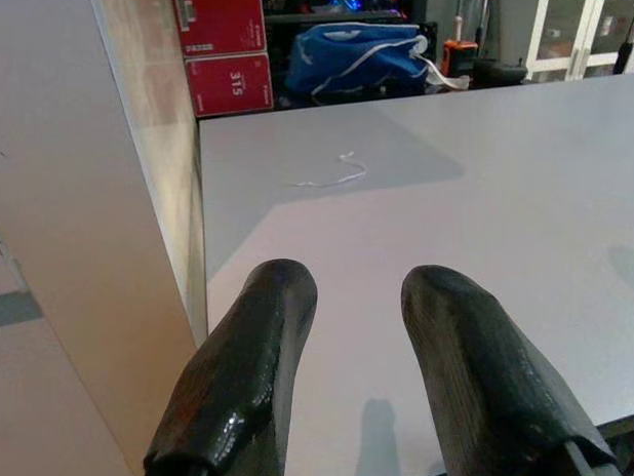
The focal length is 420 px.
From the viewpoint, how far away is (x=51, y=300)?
0.253 metres

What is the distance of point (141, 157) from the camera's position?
219mm

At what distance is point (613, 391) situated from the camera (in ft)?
0.725

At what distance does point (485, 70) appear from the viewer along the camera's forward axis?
0.909m

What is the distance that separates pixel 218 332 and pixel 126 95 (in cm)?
18.1

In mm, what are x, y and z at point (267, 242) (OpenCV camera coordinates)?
(-45, 4, 378)

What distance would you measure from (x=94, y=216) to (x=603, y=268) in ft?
1.156

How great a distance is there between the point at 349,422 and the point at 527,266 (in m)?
0.197

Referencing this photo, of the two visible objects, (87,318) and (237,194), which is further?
(237,194)

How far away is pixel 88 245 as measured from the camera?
0.774ft

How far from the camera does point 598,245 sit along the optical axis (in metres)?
0.341

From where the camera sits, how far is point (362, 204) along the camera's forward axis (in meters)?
0.430

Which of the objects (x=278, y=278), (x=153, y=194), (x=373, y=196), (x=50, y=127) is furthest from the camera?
(x=373, y=196)

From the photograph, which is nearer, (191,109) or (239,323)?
(239,323)

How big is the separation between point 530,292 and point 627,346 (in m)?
0.064

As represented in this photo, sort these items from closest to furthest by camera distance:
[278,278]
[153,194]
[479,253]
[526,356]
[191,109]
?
[526,356] < [278,278] < [153,194] < [479,253] < [191,109]

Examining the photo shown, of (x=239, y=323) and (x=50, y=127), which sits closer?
(x=239, y=323)

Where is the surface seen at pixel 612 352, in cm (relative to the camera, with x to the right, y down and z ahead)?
(17.6, 6.8, 24.4)

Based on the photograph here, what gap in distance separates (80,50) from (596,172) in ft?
1.656

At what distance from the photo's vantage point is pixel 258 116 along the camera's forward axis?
2.505 ft

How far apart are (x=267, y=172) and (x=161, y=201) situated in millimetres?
274

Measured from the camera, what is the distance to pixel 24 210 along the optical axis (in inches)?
8.59

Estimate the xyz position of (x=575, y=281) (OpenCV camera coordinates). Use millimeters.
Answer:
(189, 32, 301)
